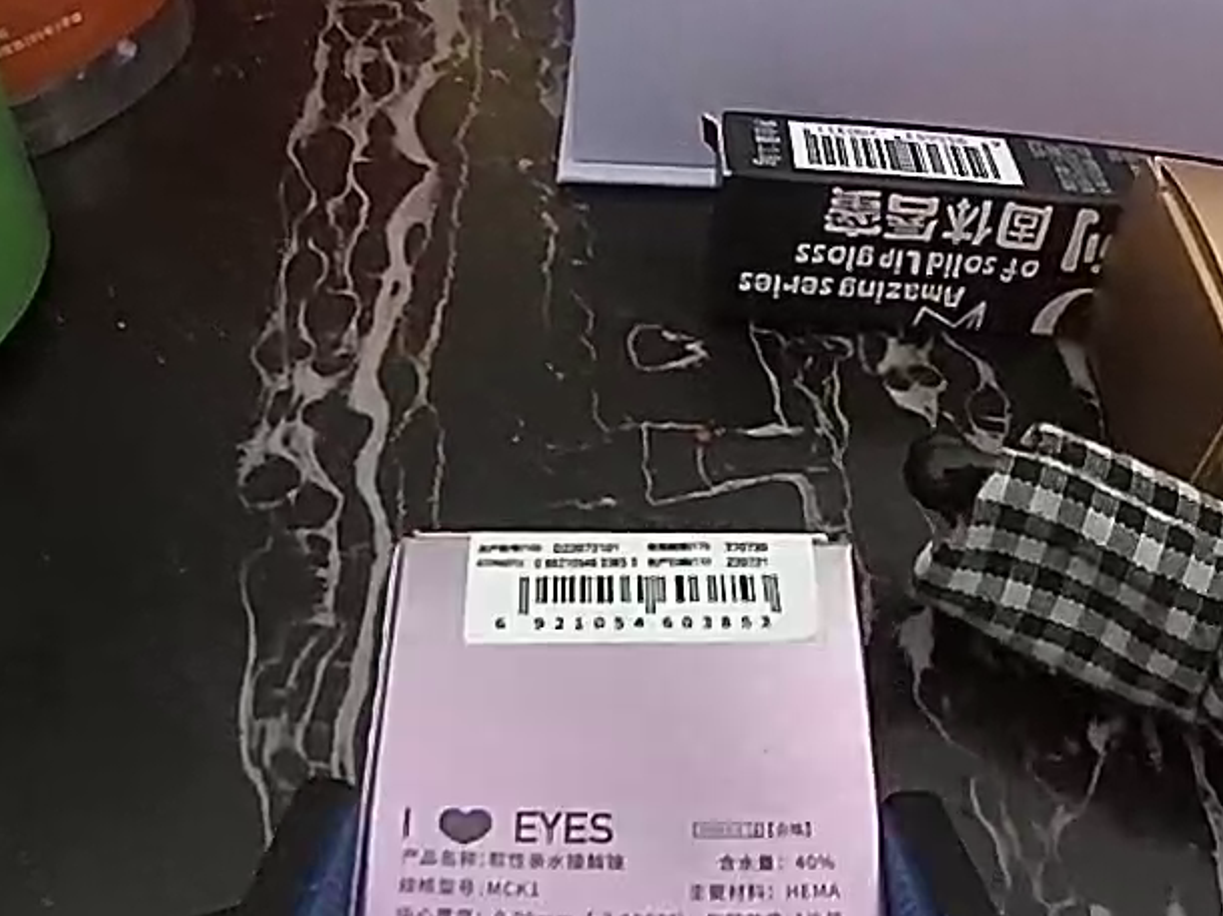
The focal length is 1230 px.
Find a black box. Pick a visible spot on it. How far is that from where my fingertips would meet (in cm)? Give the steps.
Where the fingertips would meet: pixel (602, 813), depth ≈ 13.1 cm
Black box: pixel (895, 227), depth ≈ 16.2 cm
Forward = object depth - fingertip depth = 16.2 - 13.1 = 3.1 cm
Right of the fingertips ≈ 4.0 cm
Down from the fingertips ≈ -7.1 cm
Straight-line distance = sqrt(forward^2 + right^2 + down^2) = sqrt(3.1^2 + 4.0^2 + (-7.1)^2) = 8.7 cm
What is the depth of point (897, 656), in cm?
14.4
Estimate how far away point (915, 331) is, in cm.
17.7
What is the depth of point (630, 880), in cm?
11.0
